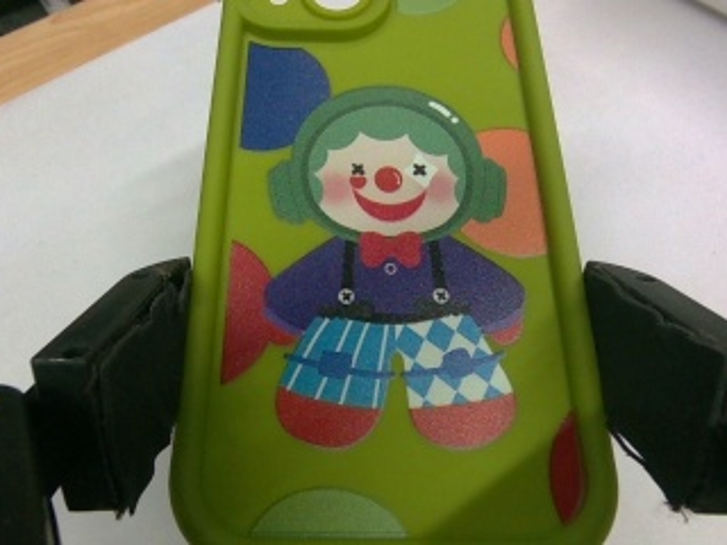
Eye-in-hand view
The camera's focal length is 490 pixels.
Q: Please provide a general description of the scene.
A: A green phone case decorated with a cartoon clown and colored rounded shapes is positioned between two black gripper jaws. Behind it is a plain white surface, and a wood-colored strip is visible in the upper left corner.
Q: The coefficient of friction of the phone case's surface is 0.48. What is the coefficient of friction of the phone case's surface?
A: The coefficient of friction of the phone case's surface is 0.48.
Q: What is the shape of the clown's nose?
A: Round, like a circle.
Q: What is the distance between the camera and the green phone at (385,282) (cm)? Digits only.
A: 8.7
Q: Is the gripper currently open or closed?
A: The gripper is open, with its two jaws spaced apart on either side of the phone case.
